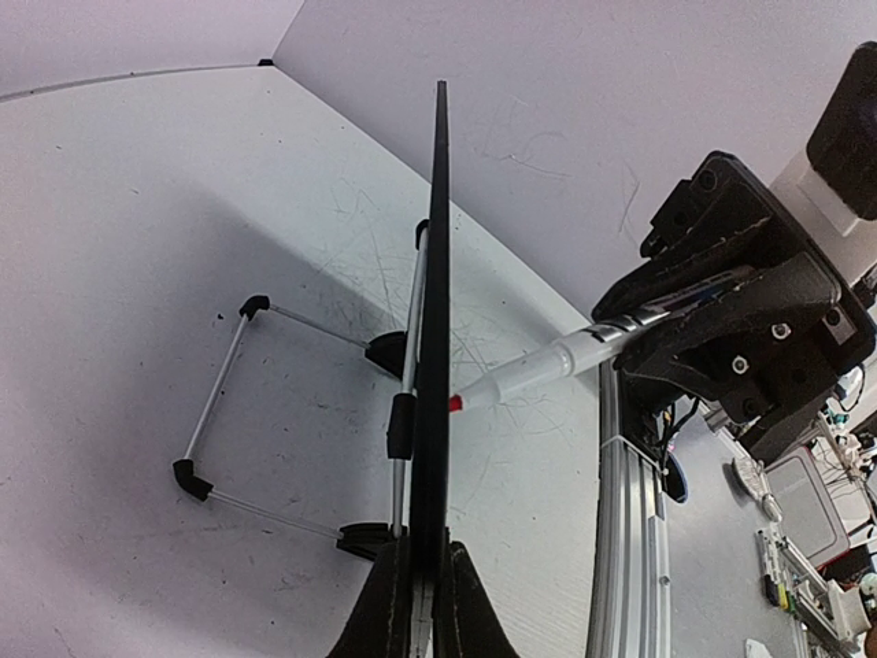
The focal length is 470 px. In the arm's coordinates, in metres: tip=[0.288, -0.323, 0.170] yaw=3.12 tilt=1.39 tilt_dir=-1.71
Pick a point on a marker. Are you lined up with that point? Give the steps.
Marker: pixel (595, 343)
Where the gripper would land if lowered vertically: (242, 648)
Offset right in the image ≈ 0.021 m
Offset up in the image ≈ 0.042 m
Image right, in the arm's axes = (cos(yaw), sin(yaw)) = (cos(3.12), sin(3.12)) = (-1.000, 0.022)
Image up, in the arm's axes = (-sin(yaw), cos(yaw)) = (-0.022, -1.000)
Move = offset right × image right + offset up × image up = 0.021 × (-1.000, 0.022) + 0.042 × (-0.022, -1.000) = (-0.022, -0.042) m
New position = tip + move = (0.288, -0.323) + (-0.022, -0.042) = (0.266, -0.365) m
Length of the move = √((-0.022)² + (-0.042)²) = 0.047 m
Lined up (within 0.02 m)? 0.047 ≥ 0.02, so no
